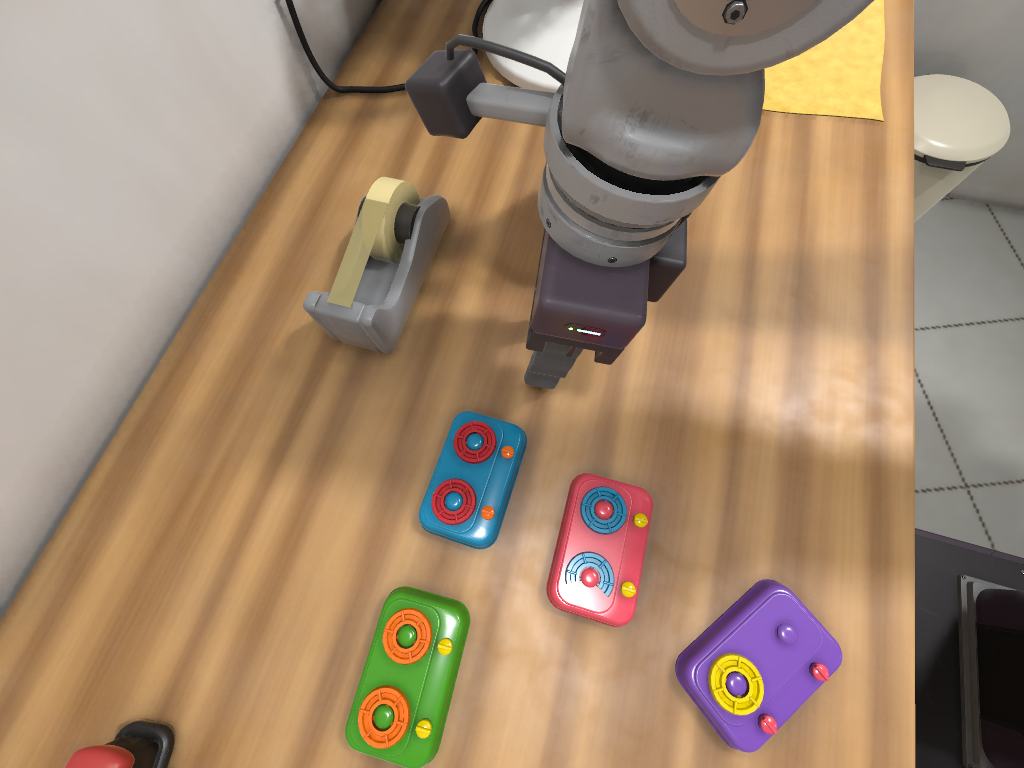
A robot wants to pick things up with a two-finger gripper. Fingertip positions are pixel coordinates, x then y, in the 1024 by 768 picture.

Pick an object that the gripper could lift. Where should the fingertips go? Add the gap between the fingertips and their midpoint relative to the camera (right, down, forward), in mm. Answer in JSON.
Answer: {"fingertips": [[425, 461], [526, 494]], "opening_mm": 79, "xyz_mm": [-27, 69, 331]}

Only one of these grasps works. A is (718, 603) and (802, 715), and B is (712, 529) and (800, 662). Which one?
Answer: A

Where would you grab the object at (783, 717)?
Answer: [[709, 604], [805, 721]]

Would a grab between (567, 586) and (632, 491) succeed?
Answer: No

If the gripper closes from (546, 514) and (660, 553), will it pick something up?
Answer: Yes

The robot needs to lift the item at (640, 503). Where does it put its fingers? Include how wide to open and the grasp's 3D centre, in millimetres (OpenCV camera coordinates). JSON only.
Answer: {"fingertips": [[544, 529], [656, 562]], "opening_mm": 79, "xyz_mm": [60, 111, 311]}

